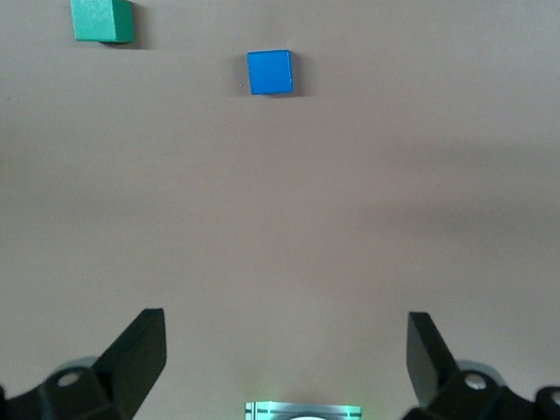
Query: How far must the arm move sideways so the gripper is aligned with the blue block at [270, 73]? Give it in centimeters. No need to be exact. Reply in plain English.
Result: The sideways correction needed to align the end effector with the blue block at [270, 73] is 4 centimeters to the left.
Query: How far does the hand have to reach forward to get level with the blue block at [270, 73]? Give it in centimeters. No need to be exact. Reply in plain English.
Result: The remaining forward travel before the fingers are even with the blue block at [270, 73] is 35 centimeters.
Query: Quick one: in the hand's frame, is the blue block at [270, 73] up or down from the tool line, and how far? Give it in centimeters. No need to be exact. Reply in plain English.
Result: In the gripper frame, the vertical correction needed to align with the blue block at [270, 73] is 14 centimeters up.
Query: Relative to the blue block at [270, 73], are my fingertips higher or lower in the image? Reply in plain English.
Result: The fingertips are lower in the image.
